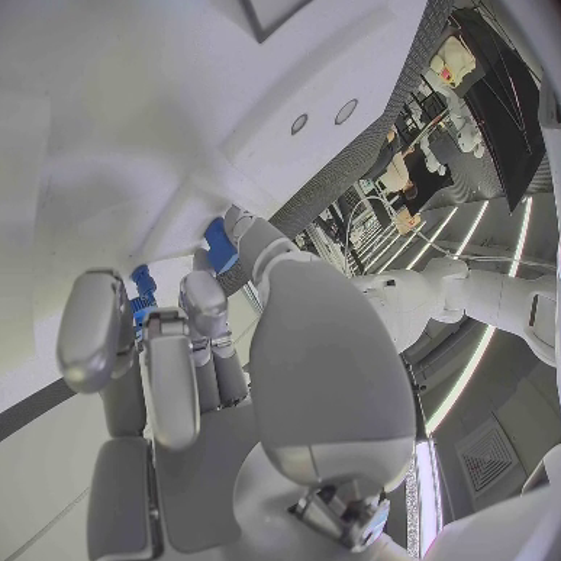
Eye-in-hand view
**The spot at pixel (x=186, y=212) or the spot at pixel (x=128, y=183): which one is nearer the camera? Tell me briefly.**
The nearer one is the spot at pixel (x=128, y=183).

**Which is farther away in this picture, the spot at pixel (x=208, y=263) or the spot at pixel (x=147, y=168)? Tell me briefly.**
The spot at pixel (x=208, y=263), by depth.

**Who's closer to the camera, the spot at pixel (x=418, y=316) or the spot at pixel (x=148, y=158)? Tell me briefly.**
The spot at pixel (x=148, y=158) is nearer.

**At what distance from the camera does the spot at pixel (x=303, y=86) appear, in inches? Tell me briefly.**
I'd estimate 3.0 in.

